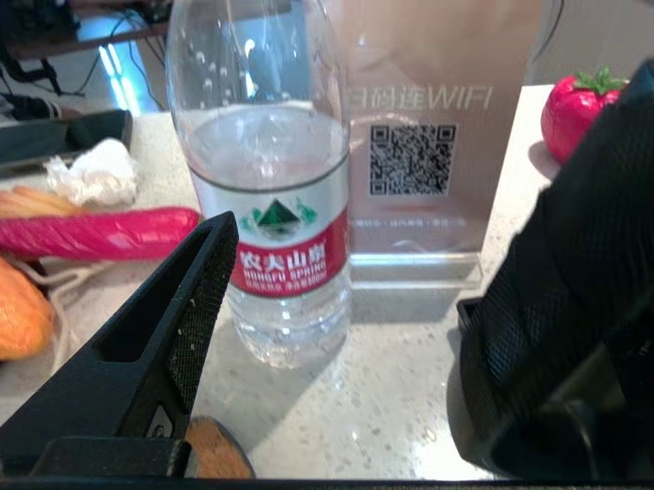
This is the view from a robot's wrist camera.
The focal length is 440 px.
(1) Is the gap between the camera and the spot at (550, 143) smaller than 280mm?
Solution: no
(2) What depth would a depth sensor at the camera report for the spot at (503, 143)? Roughly is fine. Reply in plain English.
Solution: The z-distance from the camera to the spot at (503, 143) is 228mm.
(3) Estimate how far from the lens the spot at (323, 310) is. Roughly is fine. Reply in plain English.
Solution: The spot at (323, 310) is at a depth of 212mm.
(4) From this vantage point, how far off is the spot at (378, 143)? Roughly is fine. Reply in plain English.
Solution: The camera sees the spot at (378, 143) at a depth of 231mm.
(5) depth check: the spot at (170, 148) beyond the spot at (45, 471)?
Solution: yes
